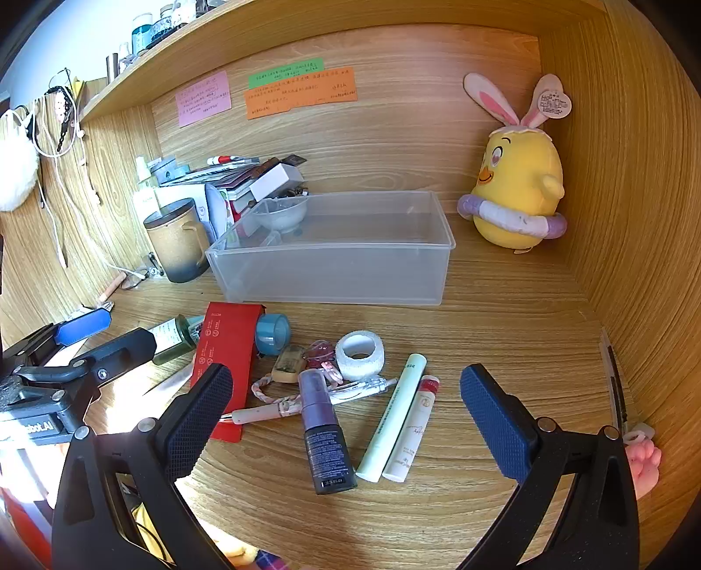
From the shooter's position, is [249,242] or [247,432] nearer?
[247,432]

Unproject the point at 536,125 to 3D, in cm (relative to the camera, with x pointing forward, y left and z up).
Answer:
(24.7, -25.9, 22.6)

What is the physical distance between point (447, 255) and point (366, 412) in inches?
5.93

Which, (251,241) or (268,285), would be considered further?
(251,241)

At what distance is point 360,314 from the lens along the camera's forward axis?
0.915 ft

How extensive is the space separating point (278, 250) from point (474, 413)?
0.222m

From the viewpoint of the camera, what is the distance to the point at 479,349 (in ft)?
0.725

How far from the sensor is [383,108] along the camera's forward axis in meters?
0.368

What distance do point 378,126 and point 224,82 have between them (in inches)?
12.43

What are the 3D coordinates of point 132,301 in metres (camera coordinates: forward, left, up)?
(0.362, 0.367, -0.017)

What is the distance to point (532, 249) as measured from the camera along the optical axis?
33.5 centimetres

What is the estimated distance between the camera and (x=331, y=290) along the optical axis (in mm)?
284

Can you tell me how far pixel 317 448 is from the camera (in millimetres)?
144

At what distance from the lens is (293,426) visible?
7.34 inches

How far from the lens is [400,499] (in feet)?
0.438

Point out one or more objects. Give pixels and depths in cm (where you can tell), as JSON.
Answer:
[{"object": "tape roll", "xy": [359, 354], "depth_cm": 22.4}, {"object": "clear bin", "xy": [342, 272]}, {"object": "dark bottle", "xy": [324, 434], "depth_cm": 15.0}]

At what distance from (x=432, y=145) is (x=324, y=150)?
0.611ft

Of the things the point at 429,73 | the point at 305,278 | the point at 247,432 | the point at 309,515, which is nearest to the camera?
the point at 309,515
